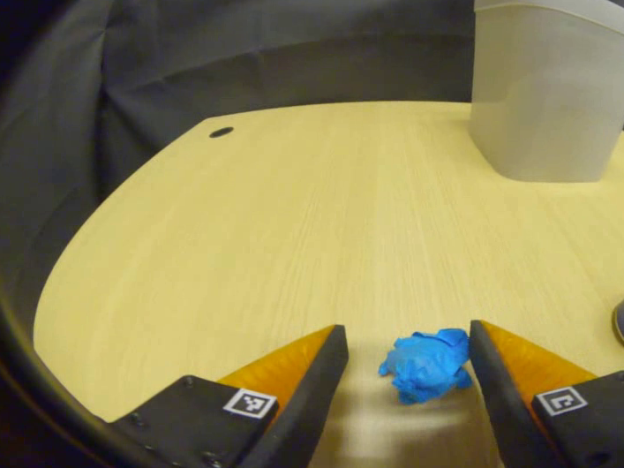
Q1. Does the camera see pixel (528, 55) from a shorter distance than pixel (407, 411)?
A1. no

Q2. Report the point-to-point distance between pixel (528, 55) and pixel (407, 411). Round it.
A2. 38 cm

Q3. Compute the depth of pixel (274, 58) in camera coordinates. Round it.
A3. 61 cm

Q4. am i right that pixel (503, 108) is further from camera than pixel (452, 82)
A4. no

